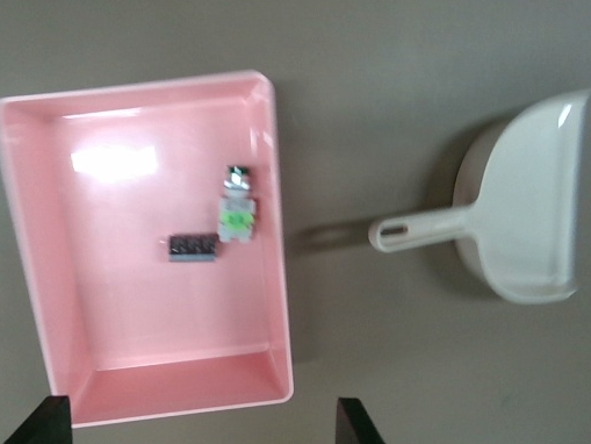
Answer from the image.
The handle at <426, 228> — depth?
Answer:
462 millimetres
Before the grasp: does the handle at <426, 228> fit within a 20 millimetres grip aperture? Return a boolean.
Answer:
False
